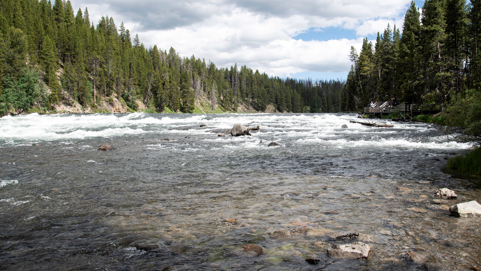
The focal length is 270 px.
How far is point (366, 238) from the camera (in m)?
5.105
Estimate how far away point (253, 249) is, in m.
4.703
